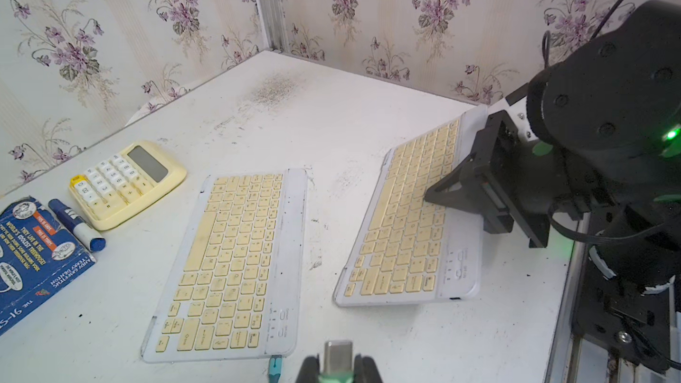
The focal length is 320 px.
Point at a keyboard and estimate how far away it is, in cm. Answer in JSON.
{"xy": [227, 312], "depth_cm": 32.4}
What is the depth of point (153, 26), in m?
0.621
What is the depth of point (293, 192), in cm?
43.2
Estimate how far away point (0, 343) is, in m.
0.319
